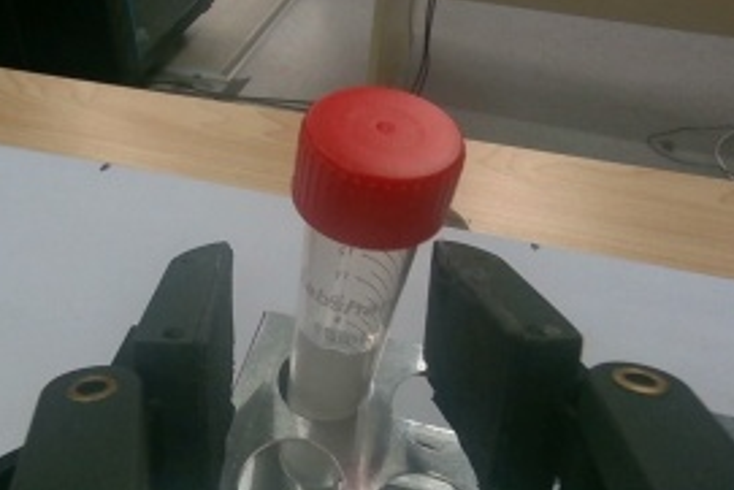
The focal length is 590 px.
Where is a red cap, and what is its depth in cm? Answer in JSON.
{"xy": [380, 139], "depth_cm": 7.2}
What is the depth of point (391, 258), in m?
0.08
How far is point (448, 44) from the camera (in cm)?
186.2
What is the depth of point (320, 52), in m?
1.82
